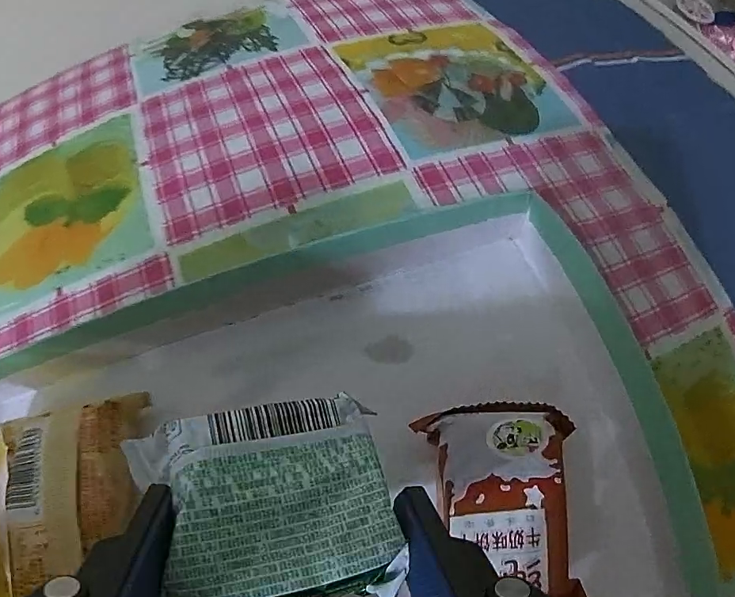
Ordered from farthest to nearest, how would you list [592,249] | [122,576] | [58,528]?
[592,249]
[58,528]
[122,576]

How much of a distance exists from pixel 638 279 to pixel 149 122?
0.920ft

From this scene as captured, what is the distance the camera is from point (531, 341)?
190 millimetres

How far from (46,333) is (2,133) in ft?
0.62

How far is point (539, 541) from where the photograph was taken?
13.2 cm

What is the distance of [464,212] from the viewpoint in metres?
0.20

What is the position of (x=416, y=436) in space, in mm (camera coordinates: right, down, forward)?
(19, 50, 174)

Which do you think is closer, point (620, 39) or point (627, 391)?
point (627, 391)

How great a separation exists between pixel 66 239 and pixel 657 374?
0.30 m

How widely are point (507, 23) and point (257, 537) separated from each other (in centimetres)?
36.5

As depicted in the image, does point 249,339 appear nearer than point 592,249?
Yes

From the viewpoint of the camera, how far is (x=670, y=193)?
23.9 centimetres

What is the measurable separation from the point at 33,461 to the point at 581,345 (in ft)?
0.70

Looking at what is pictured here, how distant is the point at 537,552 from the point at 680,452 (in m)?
0.07

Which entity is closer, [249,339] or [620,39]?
[249,339]

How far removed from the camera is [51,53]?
0.28m

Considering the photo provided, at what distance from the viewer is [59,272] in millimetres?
214

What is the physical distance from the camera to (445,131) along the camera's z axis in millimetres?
251

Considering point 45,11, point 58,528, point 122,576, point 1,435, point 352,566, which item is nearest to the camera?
point 122,576

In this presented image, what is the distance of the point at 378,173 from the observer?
23.7 centimetres

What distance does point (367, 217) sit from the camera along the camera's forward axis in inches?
8.88

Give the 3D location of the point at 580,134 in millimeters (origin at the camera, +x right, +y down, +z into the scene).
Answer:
(127, -98, 256)

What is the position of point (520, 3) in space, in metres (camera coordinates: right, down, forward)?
(0.136, -0.244, 0.336)
